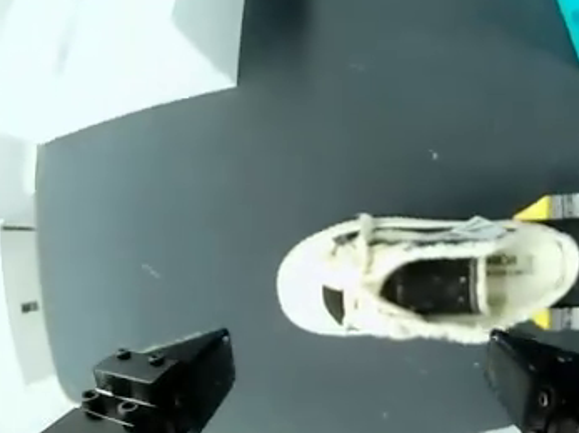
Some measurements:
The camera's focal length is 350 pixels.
Point 261,215 lies at roughly 13.8 in from the camera.
From where the picture was taken, point 498,0 is about 11.5 in away.
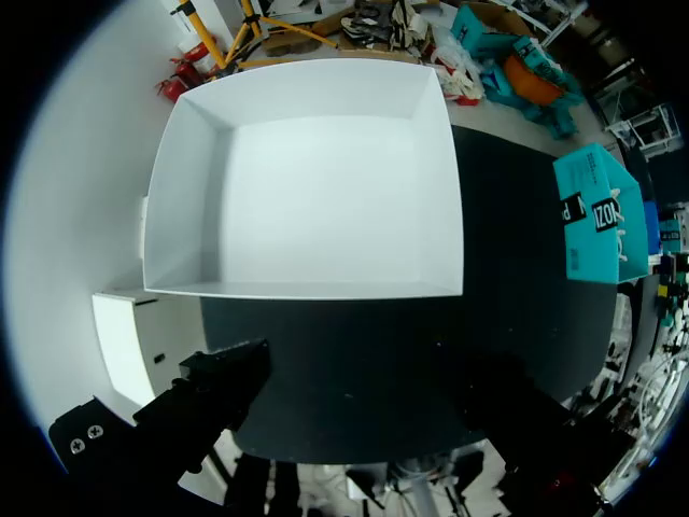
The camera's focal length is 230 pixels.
Point 253,150 lies at roughly 13.2 in from the camera.
From where the picture was taken, point 426,402 is about 13.9 in away.
